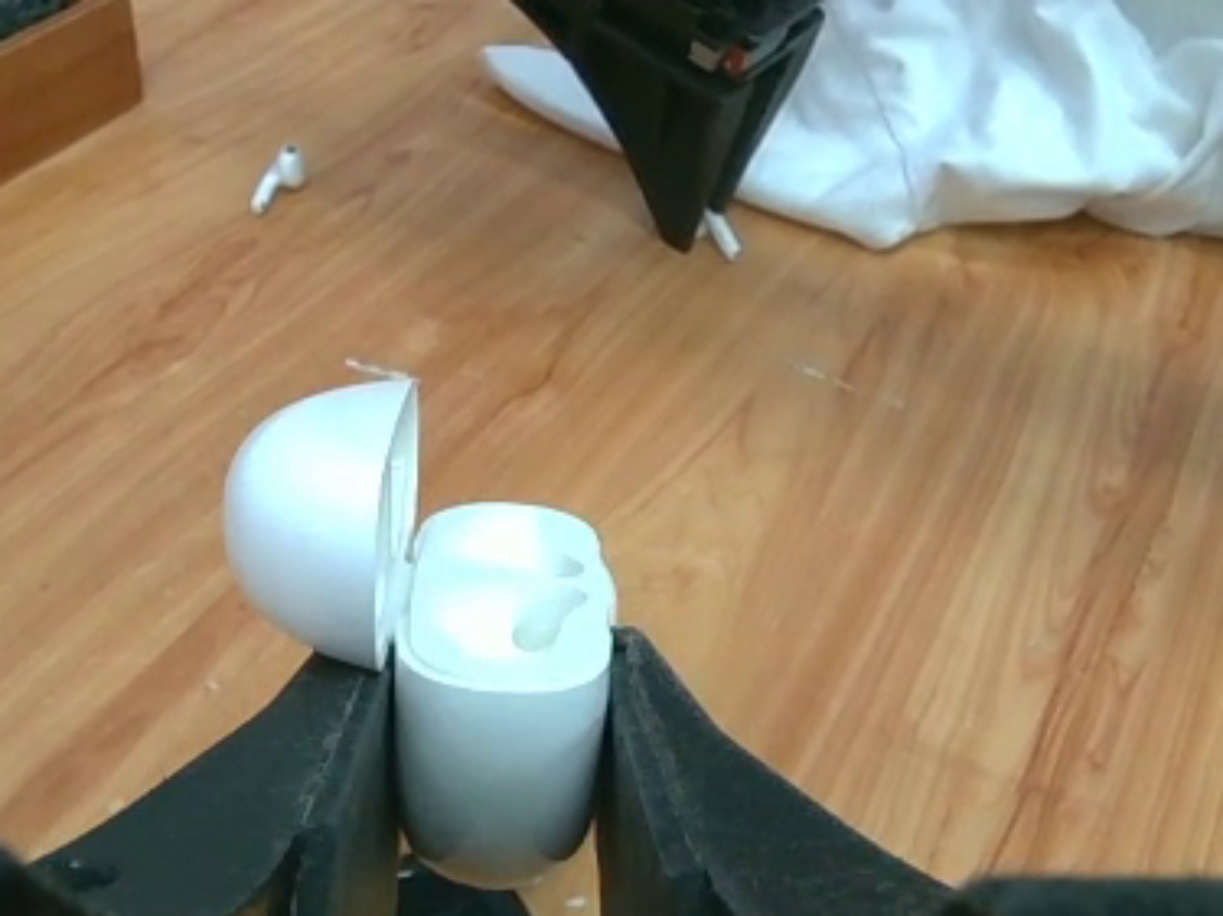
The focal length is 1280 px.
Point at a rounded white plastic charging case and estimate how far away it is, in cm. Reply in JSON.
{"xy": [490, 607], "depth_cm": 12.2}
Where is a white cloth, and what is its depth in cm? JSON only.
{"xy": [1032, 53], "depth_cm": 49.1}
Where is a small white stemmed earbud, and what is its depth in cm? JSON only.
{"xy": [285, 174], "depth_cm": 48.9}
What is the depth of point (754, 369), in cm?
43.2
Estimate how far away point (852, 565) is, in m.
0.37
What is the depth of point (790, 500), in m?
0.39
